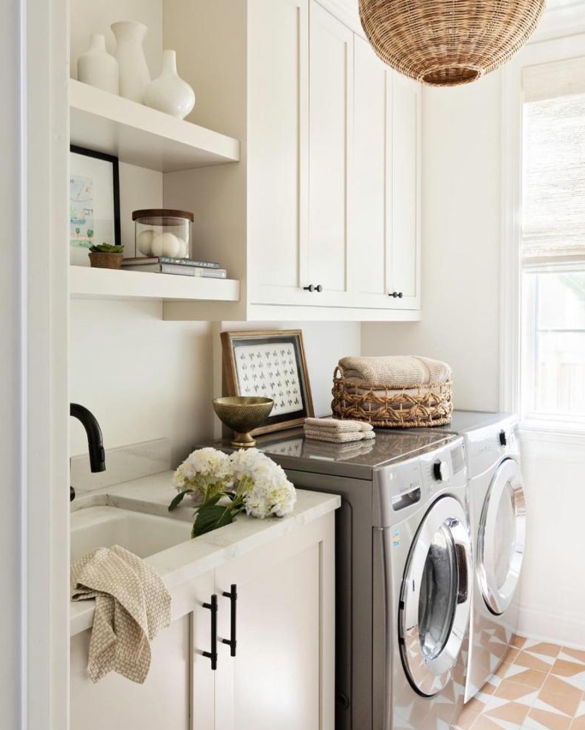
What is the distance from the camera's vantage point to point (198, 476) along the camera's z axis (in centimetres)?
170

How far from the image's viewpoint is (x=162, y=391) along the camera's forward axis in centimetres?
217

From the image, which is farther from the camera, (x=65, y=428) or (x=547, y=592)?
(x=547, y=592)

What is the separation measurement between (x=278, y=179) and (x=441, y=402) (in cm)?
103

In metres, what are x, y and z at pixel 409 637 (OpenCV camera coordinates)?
(0.31, 0.73, 1.88)

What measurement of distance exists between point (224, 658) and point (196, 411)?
0.98m

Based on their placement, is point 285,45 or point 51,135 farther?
point 285,45

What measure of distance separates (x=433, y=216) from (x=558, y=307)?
2.27 ft

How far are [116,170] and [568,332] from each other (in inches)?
80.1

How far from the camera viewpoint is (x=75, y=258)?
1761 mm

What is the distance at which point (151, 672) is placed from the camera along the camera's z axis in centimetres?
128

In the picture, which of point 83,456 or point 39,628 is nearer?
point 39,628

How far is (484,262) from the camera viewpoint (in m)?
3.05

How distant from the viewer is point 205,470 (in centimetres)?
169

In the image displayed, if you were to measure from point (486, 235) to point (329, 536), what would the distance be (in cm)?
176

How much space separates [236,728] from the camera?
1520mm

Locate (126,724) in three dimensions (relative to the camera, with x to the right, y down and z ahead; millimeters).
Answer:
(-296, 638, 1231)

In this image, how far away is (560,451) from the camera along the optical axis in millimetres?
2920

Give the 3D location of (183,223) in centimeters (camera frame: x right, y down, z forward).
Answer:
(-30, -38, 181)

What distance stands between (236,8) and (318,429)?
1.32 meters

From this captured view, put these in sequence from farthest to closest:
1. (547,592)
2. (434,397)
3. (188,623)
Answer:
1. (547,592)
2. (434,397)
3. (188,623)

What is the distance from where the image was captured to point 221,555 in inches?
56.4

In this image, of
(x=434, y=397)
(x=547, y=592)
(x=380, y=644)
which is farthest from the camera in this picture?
(x=547, y=592)
